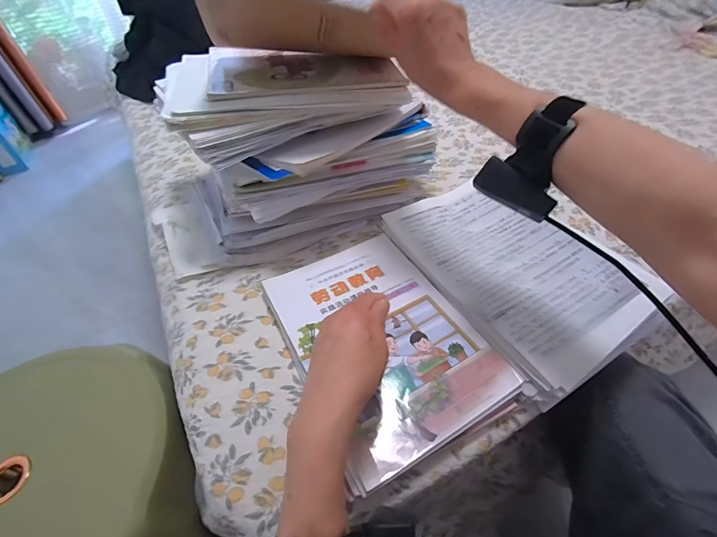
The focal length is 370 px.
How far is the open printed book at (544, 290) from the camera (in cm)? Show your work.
Edge pixels: (418, 201), (604, 367)
True span ≈ 32.2 cm
Apparent span = √((604 − 418)² + (367 − 201)²) = 249 px
Distance from the camera = focal length × true span / apparent span = 370 × 32.2 / 249 = 47.8 cm
